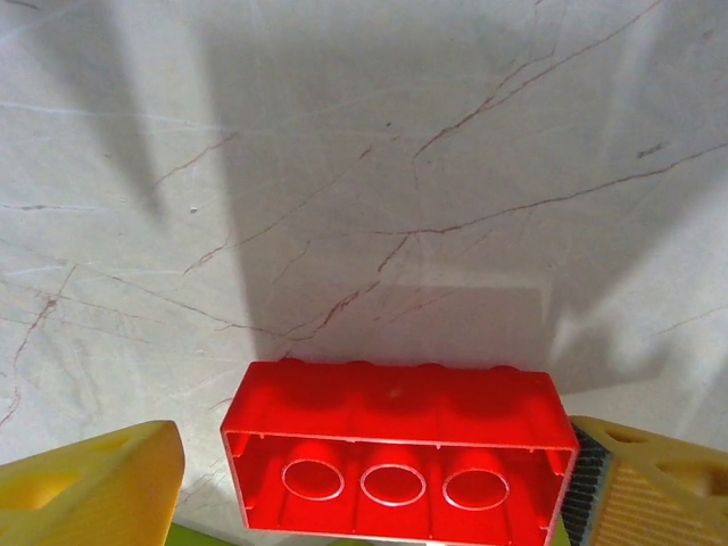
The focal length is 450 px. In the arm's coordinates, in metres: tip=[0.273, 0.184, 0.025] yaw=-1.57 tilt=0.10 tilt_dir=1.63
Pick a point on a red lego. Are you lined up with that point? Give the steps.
Red lego: at (362, 460)
Where the gripper would land: (365, 443)
Gap right in the image ≈ 0.000 m
Gap up in the image ≈ 0.000 m
Image right, in the arm's axes = (cos(yaw), sin(yaw)) = (cos(-1.57), sin(-1.57)) = (0.001, -1.000)
Image up, in the arm's axes = (-sin(yaw), cos(yaw)) = (1.000, 0.001)
Move = gap right * image right + gap up * image up = 0.000 * (0.001, -1.000) + 0.000 * (1.000, 0.001) = (0.000, 0.000) m
Goal = tip + move = (0.273, 0.184) + (0.000, 0.000) = (0.273, 0.184) m
Distance to move = sqrt(0.000^2 + 0.000^2) = 0.000 m
Lined up (within 0.02 m)? 0.000 < 0.02, so yes
